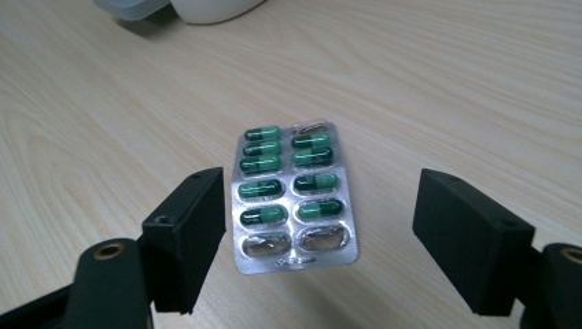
Q: What is the depth value of the silver foil sheet near x=295, y=196?
A: 85 mm
B: 141 mm
A: B
Q: What depth does the camera see the spot at x=474, y=81 at?
A: 47 mm
B: 91 mm
C: 24 mm
D: 178 mm
A: D
Q: Let me know the depth of the spot at x=165, y=100.
A: 204 mm
B: 362 mm
A: A
